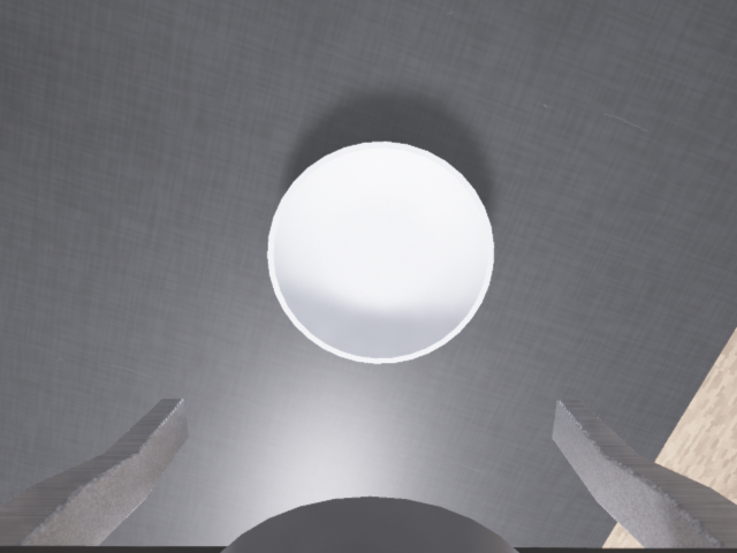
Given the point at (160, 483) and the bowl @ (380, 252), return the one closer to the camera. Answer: That would be the bowl @ (380, 252).
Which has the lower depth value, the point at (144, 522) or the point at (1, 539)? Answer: the point at (1, 539)
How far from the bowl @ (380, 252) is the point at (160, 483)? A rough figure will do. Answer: approx 231mm
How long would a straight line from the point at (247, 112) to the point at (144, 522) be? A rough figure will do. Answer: Looks like 299mm.
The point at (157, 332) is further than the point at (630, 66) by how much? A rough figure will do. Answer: Around 43mm deeper.
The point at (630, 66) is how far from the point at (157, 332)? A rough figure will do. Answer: roughly 314mm
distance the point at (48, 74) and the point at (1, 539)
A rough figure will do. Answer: About 238mm.
